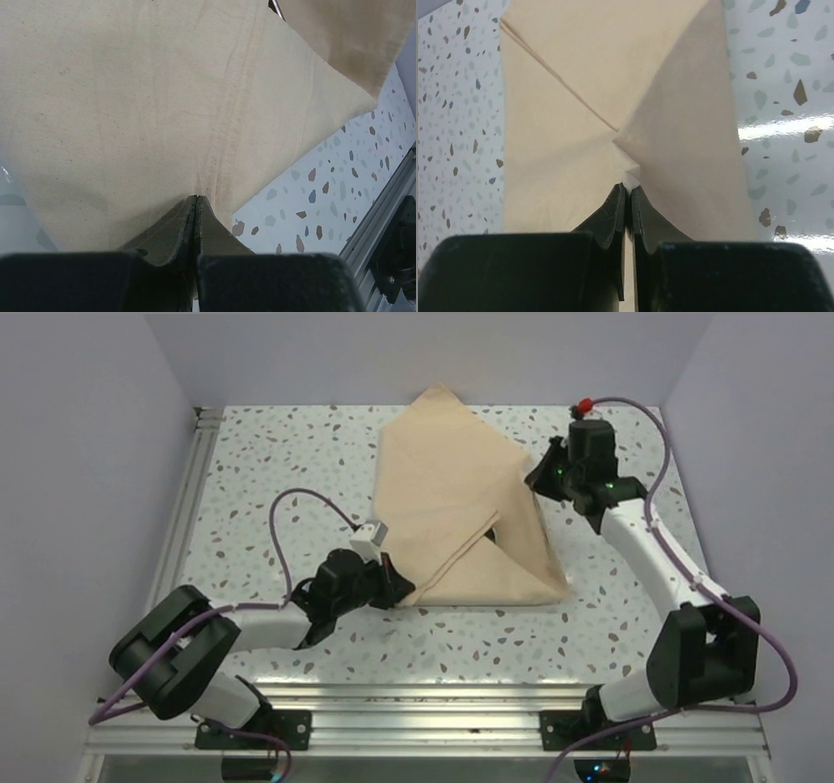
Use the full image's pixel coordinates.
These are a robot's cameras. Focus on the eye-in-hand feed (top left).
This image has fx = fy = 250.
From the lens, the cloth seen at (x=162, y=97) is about 16.7 cm away.
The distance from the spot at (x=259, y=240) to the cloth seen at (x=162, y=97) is 16.1 cm.
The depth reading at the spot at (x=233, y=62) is 19.3 cm.
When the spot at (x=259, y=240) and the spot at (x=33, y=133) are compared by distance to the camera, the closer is the spot at (x=33, y=133).
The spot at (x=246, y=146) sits 19.0 cm from the camera.
